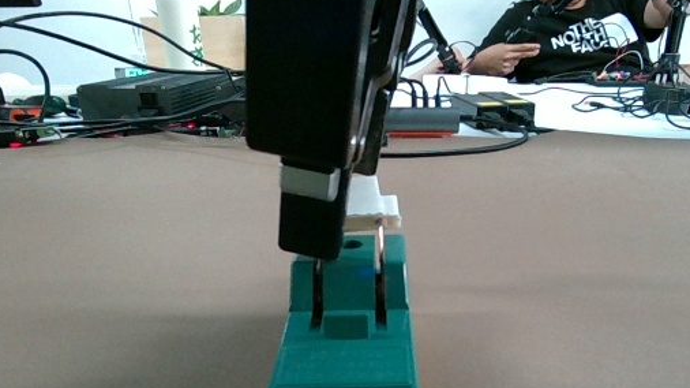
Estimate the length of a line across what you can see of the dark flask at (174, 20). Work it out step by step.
Physical span ~ 6.7 cm
Edge pixels: (159, 23), (197, 17)
Span in the image = sqrt((197 - 159)**2 + (23 - 17)**2) = 38 px
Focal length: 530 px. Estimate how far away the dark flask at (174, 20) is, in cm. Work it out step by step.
Distance from the camera = focal length * physical span / span in the image = 530 * 6.7 / 38 = 93.4 cm
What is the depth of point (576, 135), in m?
0.630
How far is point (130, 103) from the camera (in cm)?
67.2
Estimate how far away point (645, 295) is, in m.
0.263
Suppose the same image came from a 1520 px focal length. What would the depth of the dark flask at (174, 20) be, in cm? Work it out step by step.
Distance from the camera = focal length * physical span / span in the image = 1520 * 6.7 / 38 = 268.0 cm
